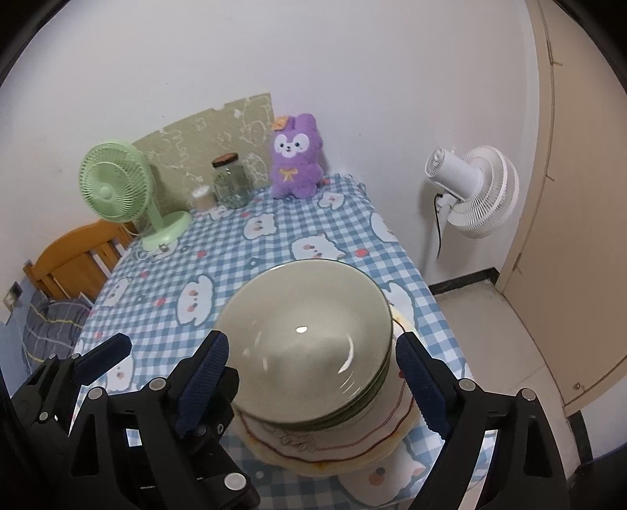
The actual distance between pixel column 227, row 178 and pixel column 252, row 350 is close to 49.8 centimeters.
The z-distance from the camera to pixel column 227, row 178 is 54.7 centimeters.
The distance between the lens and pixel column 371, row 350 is 14.6 centimeters.
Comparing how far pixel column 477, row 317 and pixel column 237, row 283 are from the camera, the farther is pixel column 477, row 317.
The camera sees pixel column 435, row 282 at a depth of 107.9 centimeters.
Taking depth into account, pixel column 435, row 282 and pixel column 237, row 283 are 100.5 centimeters apart.
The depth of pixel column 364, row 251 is 39.9 centimeters.
